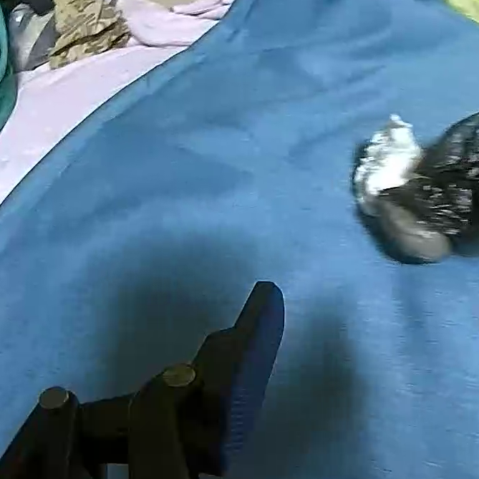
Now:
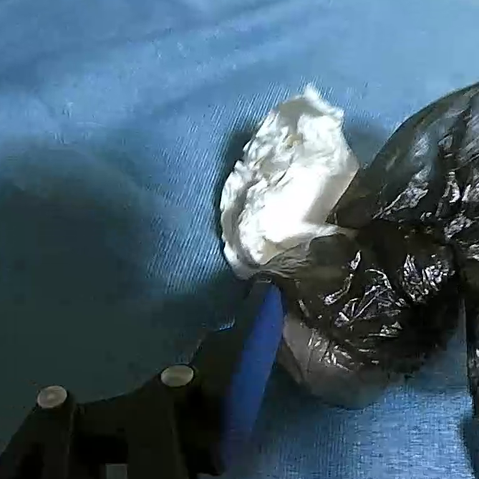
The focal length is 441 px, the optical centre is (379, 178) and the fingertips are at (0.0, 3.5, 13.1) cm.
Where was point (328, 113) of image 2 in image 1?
[404, 126]
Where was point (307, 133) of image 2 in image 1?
[396, 137]
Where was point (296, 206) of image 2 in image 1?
[394, 172]
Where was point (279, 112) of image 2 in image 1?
[381, 130]
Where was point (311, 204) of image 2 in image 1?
[402, 170]
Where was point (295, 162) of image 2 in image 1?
[392, 152]
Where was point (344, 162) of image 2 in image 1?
[417, 151]
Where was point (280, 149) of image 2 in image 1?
[384, 146]
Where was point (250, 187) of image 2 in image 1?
[371, 168]
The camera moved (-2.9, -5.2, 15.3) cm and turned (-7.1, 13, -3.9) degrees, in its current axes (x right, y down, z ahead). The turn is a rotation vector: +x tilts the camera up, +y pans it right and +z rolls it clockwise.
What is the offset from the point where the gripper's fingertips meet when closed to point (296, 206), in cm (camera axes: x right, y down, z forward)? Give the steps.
Same point in image 1: (394, 172)
Lens distortion: small
With the camera's turn undone = (394, 172) rotated by (7.1, -13, 3.9) degrees = (295, 114)
Parallax in y = 114 - 206 = -92 px
Pixels from centre = 114 - 178 = -64 px
Depth = (focal length × move down - pixels from centre × move ahead) / parallax = (441 × (-5.2) - (-64) × 15.3) / (-92) = (-2293.2 - (-979.2)) / (-92) = -1314 / (-92) = 14.3 cm
Right of the camera = (x - centre x) × depth / focal length = (296 - 379) × 14.3 / 441 = -2.7 cm
Down from the camera = (y - centre y) × depth / focal length = (206 - 178) × 14.3 / 441 = 0.9 cm
From the fingertips = (right, down, depth) - fingertips = (-2.7, 0.9, 14.3) - (0.0, 3.5, 13.1) = (-2.7, -2.6, 1.2) cm
Would the fingertips close on that exact spot? no
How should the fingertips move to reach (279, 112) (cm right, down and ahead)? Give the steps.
Same point in image 1: (381, 130)
Lens distortion: small
With the camera's turn undone = (381, 130) rotated by (7.1, -13, 3.9) degrees = (284, 68)
Parallax in y = 68 - 112 = -44 px
Pixels from centre = 68 - 178 = -110 px
Depth = (focal length × move down - pixels from centre × move ahead) / parallax = (441 × (-5.2) - (-110) × 15.3) / (-44) = (-2293.2 - (-1683)) / (-44) = -610.2 / (-44) = 13.9 cm
Right of the camera = (x - centre x) × depth / focal length = (279 - 379) × 13.9 / 441 = -3.2 cm
Down from the camera = (y - centre y) × depth / focal length = (112 - 178) × 13.9 / 441 = -2.1 cm
From the fingertips = (right, down, depth) - fingertips = (-3.2, -2.1, 13.9) - (0.0, 3.5, 13.1) = (-3.2, -5.6, 0.8) cm
Would the fingertips close on that exact spot? no
